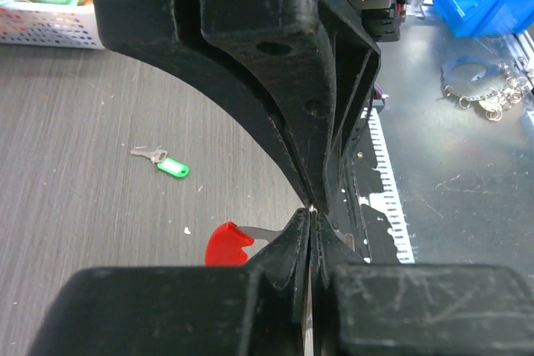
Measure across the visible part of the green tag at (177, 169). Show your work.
True size ≈ 4.1 cm
Opposite edges: (161, 162), (187, 174)
Size in the image = √((187 − 161)² + (174 − 162)²) = 29 px
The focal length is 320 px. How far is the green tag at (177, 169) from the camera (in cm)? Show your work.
Depth = focal length × true size / size in the image = 320 × 4.1 / 29 = 45.2 cm
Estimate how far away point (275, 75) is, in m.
0.08
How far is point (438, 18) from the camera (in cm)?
76.4
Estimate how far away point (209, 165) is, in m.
0.49
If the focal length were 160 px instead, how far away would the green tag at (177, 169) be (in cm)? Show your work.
Depth = focal length × true size / size in the image = 160 × 4.1 / 29 = 22.6 cm
